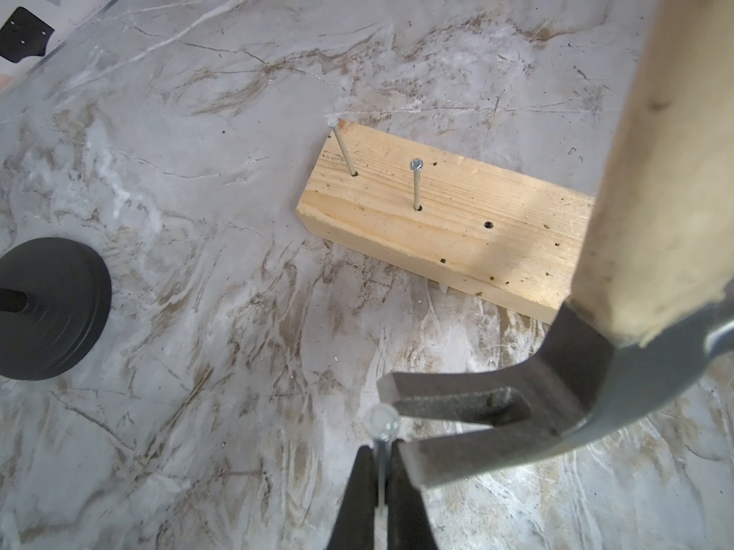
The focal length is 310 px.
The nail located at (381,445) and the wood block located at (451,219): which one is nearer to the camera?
Looks like the nail.
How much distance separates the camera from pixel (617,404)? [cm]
7.9 cm or so.
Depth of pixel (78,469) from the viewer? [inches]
That's 9.2 in.
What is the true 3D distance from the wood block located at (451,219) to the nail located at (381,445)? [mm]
Around 159 mm, point to point.
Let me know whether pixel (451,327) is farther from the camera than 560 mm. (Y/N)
N
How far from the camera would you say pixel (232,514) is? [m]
Maybe 0.216 m.
